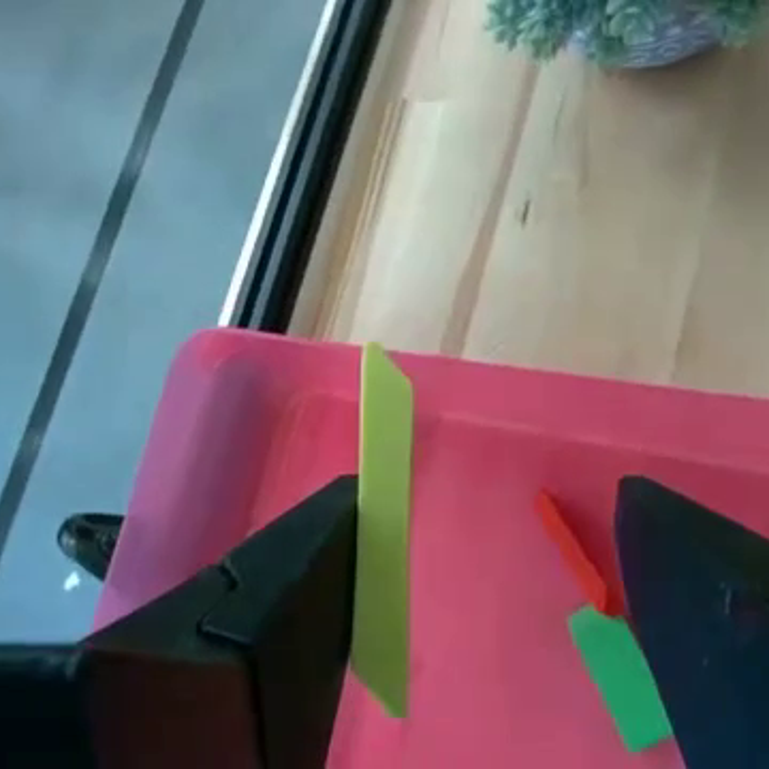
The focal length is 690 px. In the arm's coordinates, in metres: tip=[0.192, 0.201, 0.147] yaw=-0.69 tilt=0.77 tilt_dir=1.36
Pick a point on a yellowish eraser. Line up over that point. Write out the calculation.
Yellowish eraser: at (385, 532)
Where the gripper would land: (654, 567)
Error right in the picture ≈ -0.011 m
Error up in the picture ≈ -0.005 m (measured parallel to the ground, though from here the point appears above the landing spot)
Picture right, in the arm's axes = (cos(yaw), sin(yaw)) = (cos(-0.69), sin(-0.69)) = (0.771, -0.637)
Picture up, in the arm's axes = (-sin(yaw), cos(yaw)) = (0.637, 0.771)
Move = error right × picture right + error up × picture up = -0.011 × (0.771, -0.637) + (-0.005) × (0.637, 0.771) = (-0.012, 0.003) m
New position = tip + move = (0.192, 0.201) + (-0.012, 0.003) = (0.180, 0.204) m
Length of the move = √((-0.012)² + 0.003²) = 0.012 m
Lined up to begin with (within 0.02 m)? 0.012 < 0.02, so yes
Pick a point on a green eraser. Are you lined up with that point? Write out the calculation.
Green eraser: at (620, 673)
Where the gripper would land: (654, 567)
Error right in the picture ≈ -0.015 m
Error up in the picture ≈ -0.036 m
Picture right, in the arm's axes = (cos(yaw), sin(yaw)) = (cos(-0.69), sin(-0.69)) = (0.771, -0.637)
Picture up, in the arm's axes = (-sin(yaw), cos(yaw)) = (0.637, 0.771)
Move = error right × picture right + error up × picture up = -0.015 × (0.771, -0.637) + (-0.036) × (0.637, 0.771) = (-0.034, -0.018) m
New position = tip + move = (0.192, 0.201) + (-0.034, -0.018) = (0.158, 0.183) m
Length of the move = √((-0.034)² + (-0.018)²) = 0.038 m
Lined up (within 0.02 m)? 0.038 ≥ 0.02, so no
